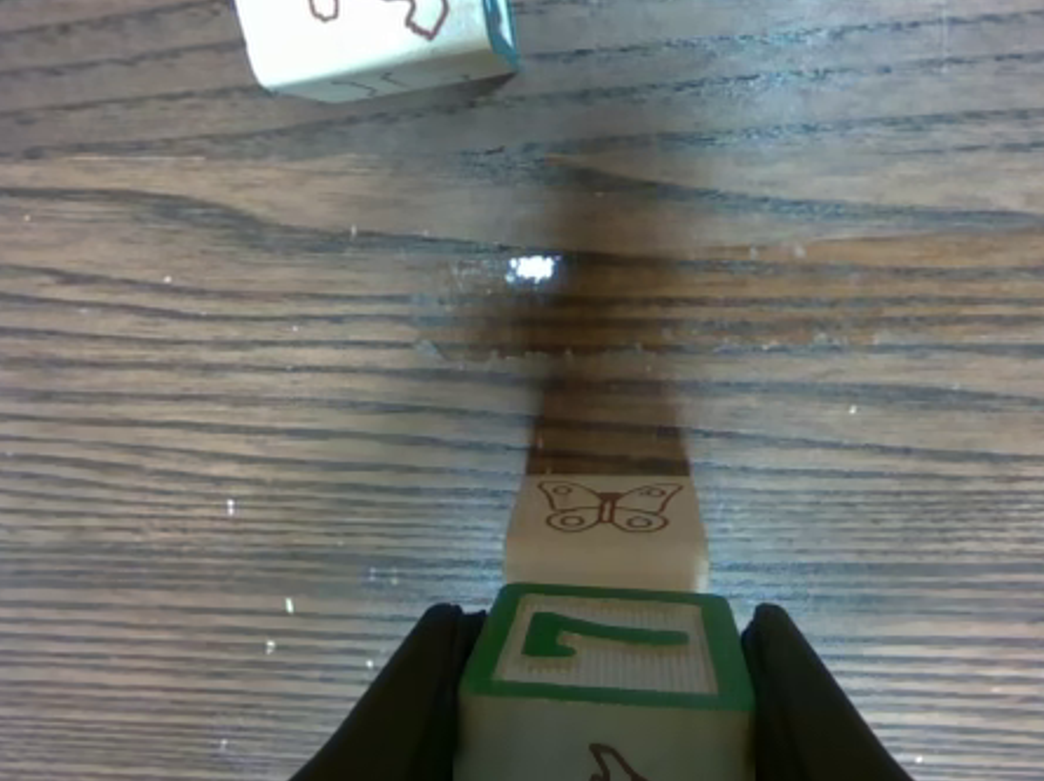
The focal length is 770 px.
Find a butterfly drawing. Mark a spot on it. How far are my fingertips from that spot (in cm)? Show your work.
Where the fingertips would meet: at (576, 653), depth: about 9.5 cm
Butterfly drawing: at (585, 507), depth: about 12.0 cm
Ahead = object depth - fingertip depth = 12.0 - 9.5 = 2.5 cm
Right of the fingertips: about 0.1 cm
Down from the fingertips: about -1.4 cm
Distance = sqrt(ahead^2 + right^2 + down^2) = sqrt(2.5^2 + 0.1^2 + (-1.4)^2) = 2.9 cm
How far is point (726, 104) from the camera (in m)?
0.121
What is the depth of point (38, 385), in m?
0.139
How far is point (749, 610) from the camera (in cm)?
14.6
